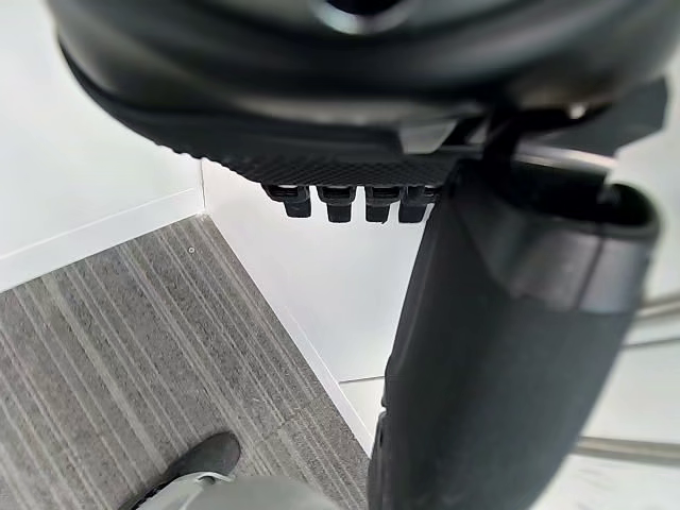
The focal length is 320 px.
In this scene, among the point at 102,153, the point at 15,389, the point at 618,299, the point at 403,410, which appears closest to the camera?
the point at 618,299

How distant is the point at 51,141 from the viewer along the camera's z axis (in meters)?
0.33

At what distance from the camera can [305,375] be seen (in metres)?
0.62

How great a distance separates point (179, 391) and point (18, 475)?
232mm

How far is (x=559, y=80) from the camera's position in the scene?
4.6cm

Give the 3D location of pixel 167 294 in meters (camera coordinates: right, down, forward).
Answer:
(-0.338, 0.043, 0.574)

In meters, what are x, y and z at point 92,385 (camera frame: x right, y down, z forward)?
(-0.417, 0.182, 0.504)

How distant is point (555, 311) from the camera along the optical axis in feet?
0.14

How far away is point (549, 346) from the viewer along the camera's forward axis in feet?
0.14

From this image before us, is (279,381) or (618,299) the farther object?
(279,381)

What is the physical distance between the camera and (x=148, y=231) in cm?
59.1

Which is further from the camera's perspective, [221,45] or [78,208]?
[78,208]

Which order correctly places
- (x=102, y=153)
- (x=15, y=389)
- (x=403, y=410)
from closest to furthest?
1. (x=403, y=410)
2. (x=102, y=153)
3. (x=15, y=389)

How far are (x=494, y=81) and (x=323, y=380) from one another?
1.960ft

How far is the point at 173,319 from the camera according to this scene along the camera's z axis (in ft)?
1.86

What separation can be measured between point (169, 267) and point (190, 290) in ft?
0.19

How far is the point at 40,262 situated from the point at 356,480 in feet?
2.12

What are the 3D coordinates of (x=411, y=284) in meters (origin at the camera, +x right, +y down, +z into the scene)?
(0.011, 0.003, 0.063)

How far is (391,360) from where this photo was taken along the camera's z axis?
0.218ft

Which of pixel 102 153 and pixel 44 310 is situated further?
pixel 44 310

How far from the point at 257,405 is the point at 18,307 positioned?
412 mm

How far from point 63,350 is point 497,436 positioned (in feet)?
2.21

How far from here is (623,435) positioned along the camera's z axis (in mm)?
158
